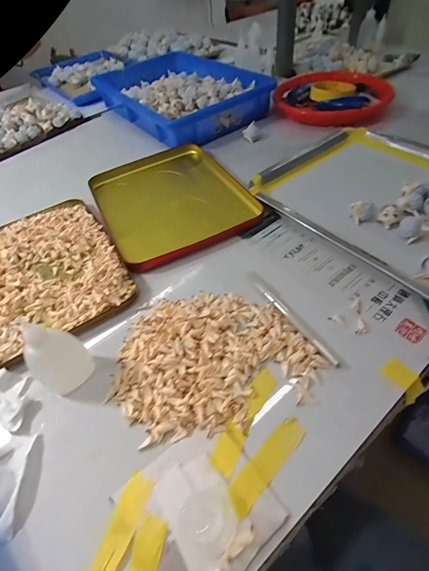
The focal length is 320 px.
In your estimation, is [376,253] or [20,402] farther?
[376,253]

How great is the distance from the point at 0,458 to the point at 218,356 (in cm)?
19.8

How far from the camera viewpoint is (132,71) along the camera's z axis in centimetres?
74.1

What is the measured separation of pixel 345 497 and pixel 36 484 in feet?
1.097

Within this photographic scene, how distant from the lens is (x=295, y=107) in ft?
1.979

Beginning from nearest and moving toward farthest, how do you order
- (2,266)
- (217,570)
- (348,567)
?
(217,570), (348,567), (2,266)

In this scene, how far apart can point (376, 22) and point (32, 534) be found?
1179mm

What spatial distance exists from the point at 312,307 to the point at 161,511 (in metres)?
0.224

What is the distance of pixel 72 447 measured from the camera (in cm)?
27.1

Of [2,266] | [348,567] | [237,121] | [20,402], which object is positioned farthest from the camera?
[237,121]

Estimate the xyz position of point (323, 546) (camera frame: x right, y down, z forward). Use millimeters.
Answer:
(112, 268, 326)

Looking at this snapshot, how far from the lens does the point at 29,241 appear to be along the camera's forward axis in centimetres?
43.1

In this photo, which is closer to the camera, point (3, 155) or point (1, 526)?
point (1, 526)

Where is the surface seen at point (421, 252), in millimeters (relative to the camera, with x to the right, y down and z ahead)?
(236, -37, 361)

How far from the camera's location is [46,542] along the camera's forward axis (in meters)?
0.229

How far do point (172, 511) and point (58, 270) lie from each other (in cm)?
30.4

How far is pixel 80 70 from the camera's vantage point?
2.927 ft

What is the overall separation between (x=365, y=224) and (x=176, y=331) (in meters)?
0.271

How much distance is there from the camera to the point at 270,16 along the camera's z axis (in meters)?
0.759

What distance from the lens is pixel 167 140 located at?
568 millimetres

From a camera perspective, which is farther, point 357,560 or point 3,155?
point 3,155

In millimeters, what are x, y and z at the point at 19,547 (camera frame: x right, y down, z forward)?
(-139, 186, 225)

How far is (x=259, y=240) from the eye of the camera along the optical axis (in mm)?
408
